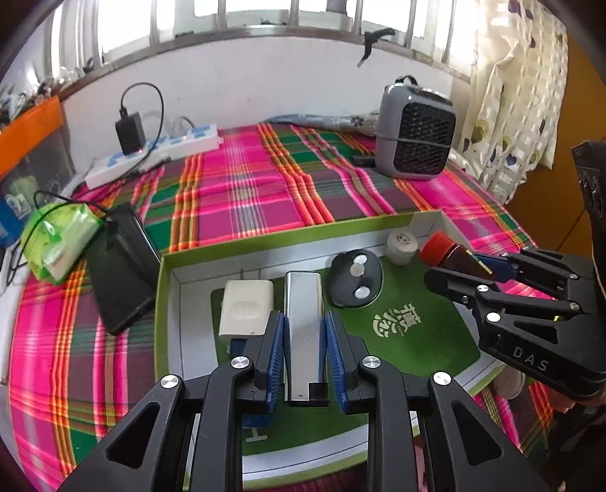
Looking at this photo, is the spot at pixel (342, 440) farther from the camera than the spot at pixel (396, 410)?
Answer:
Yes
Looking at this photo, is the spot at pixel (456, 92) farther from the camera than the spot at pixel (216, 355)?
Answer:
Yes
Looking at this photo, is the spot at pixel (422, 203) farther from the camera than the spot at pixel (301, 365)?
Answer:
Yes
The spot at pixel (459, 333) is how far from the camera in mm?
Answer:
147 mm
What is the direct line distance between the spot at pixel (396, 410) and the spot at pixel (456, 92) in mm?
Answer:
755 mm
